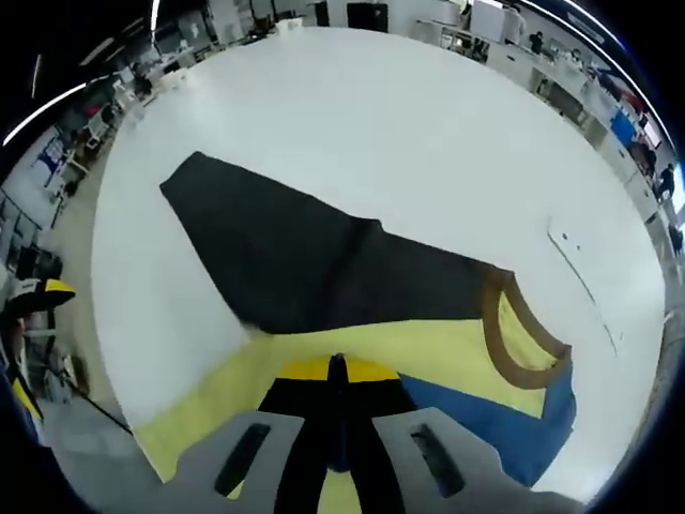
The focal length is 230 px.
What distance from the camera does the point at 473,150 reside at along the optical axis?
240 millimetres

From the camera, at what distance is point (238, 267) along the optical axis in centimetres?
19.9

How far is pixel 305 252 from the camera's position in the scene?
19.8 cm

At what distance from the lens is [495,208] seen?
20.4 cm

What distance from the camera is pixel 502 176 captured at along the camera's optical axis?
22.1 centimetres

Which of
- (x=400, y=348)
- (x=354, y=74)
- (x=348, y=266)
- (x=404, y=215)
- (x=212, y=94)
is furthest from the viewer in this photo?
(x=212, y=94)

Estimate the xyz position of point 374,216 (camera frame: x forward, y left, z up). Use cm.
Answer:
(21.1, -3.4, 3.9)

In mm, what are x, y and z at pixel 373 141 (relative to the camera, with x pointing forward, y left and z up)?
(254, -43, 144)

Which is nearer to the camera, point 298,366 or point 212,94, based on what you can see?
point 298,366

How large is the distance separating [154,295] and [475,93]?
644 millimetres

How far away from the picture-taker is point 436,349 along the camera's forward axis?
0.155 meters

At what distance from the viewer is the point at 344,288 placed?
0.180 meters

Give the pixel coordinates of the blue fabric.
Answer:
(503, 423)

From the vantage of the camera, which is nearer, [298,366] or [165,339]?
[298,366]

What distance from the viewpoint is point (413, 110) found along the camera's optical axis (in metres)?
0.281

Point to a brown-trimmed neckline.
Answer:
(514, 343)

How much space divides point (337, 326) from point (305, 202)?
12.3cm

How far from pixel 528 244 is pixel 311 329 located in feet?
0.784

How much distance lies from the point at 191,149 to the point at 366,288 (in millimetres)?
370
